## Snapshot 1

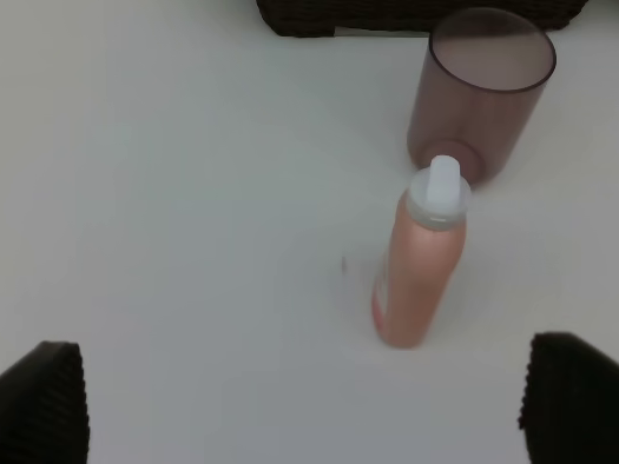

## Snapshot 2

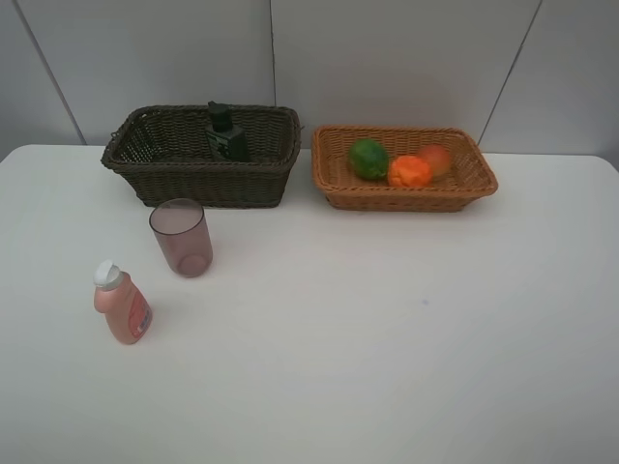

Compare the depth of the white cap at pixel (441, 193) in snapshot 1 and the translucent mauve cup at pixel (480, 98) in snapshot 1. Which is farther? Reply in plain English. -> It would be the translucent mauve cup.
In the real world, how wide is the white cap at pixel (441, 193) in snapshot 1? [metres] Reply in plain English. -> I'd estimate 0.027 m.
